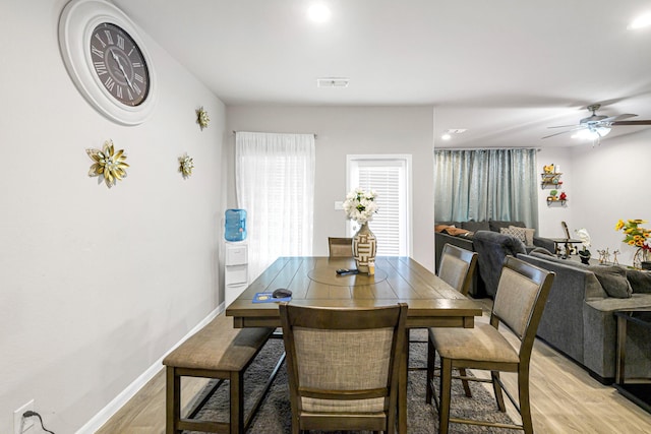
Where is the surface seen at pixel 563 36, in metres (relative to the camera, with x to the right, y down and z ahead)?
(1.80, -1.37, 2.32)

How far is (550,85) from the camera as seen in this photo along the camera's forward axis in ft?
10.7

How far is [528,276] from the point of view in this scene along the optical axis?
1.62m

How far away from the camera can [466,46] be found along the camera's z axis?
2453 mm

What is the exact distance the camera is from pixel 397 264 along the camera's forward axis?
2.43m

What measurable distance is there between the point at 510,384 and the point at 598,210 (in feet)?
19.1

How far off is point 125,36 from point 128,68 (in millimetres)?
216

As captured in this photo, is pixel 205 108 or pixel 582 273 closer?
pixel 582 273

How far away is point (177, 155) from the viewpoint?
2.75 m

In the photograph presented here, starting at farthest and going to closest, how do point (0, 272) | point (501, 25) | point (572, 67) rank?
point (572, 67), point (501, 25), point (0, 272)

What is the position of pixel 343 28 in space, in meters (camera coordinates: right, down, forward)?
(0.13, -1.37, 2.23)

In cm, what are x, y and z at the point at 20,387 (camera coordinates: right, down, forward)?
(-135, 76, 136)

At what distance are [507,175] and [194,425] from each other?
23.2ft

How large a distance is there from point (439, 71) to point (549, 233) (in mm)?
5613

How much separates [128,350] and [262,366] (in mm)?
965

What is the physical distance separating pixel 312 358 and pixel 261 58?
2527 mm

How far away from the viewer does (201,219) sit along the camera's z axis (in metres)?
3.28

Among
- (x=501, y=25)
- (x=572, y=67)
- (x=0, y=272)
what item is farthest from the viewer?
(x=572, y=67)

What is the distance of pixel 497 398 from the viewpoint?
1.90 m

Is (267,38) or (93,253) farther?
(267,38)

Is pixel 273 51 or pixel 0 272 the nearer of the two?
pixel 0 272

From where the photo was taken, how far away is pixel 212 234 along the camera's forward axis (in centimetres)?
355

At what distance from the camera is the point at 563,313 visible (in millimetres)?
2551
